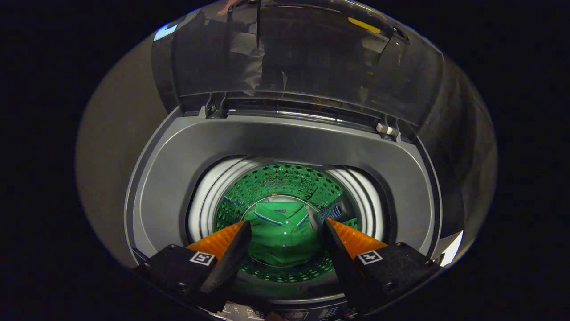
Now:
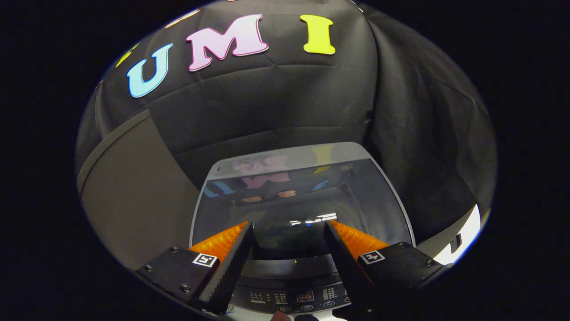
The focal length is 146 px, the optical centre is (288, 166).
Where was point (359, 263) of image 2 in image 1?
on the gripper
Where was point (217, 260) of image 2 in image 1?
on the gripper
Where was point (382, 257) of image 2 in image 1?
on the gripper
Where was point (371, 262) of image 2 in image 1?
on the gripper
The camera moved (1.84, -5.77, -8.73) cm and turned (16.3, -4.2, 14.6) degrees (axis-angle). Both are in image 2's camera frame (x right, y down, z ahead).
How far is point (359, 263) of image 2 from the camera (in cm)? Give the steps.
Same point in image 1: it moves with the camera, so can't triangulate
Depth by eye: about 6.7 cm
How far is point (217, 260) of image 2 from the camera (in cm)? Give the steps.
Same point in image 1: it moves with the camera, so can't triangulate
Depth by eye: about 7.1 cm
